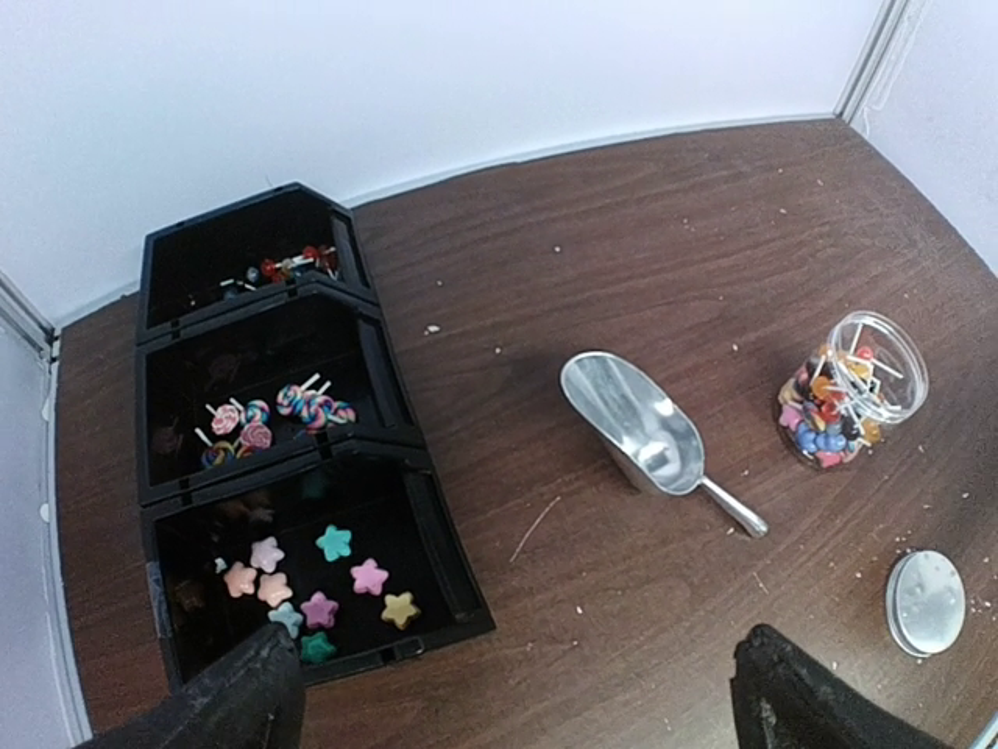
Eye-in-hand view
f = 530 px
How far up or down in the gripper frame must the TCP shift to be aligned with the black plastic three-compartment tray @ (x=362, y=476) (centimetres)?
down: 8.4 cm
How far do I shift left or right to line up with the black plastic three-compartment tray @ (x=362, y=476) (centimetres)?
left: 9.2 cm
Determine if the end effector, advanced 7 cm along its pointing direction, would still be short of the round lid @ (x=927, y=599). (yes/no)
yes
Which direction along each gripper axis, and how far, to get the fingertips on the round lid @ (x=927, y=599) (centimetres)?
right: 32.0 cm, down: 18.4 cm and forward: 14.5 cm
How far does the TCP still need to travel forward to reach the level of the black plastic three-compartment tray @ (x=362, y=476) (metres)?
0.190 m
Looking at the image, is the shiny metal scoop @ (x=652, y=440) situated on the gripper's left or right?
right
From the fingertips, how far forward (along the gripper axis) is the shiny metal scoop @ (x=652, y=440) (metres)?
0.240 m
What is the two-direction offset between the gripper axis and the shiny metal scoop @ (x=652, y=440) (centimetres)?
right: 9.2 cm and down: 8.8 cm
